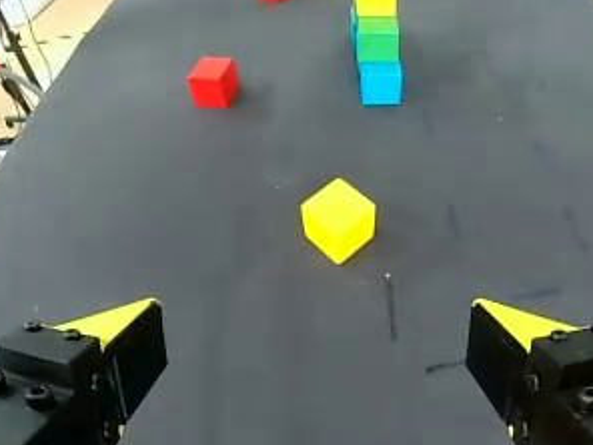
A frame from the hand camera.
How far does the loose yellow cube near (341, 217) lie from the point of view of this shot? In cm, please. 22.5cm
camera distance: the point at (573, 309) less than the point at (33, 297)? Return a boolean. True
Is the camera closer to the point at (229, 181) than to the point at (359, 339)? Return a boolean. False
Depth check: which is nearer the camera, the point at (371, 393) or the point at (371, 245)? The point at (371, 393)
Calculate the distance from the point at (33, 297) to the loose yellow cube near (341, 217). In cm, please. 21.8cm
